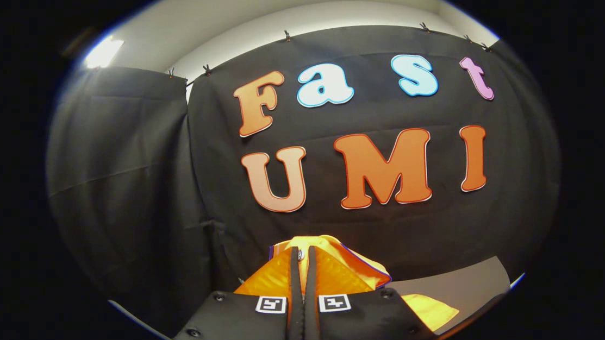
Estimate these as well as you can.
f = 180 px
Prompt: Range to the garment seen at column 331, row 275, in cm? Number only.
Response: 9.1

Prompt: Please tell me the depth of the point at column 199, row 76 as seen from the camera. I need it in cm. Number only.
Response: 86.6

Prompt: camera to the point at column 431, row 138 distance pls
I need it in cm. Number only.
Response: 54.6

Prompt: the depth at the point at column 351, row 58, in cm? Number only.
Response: 60.9

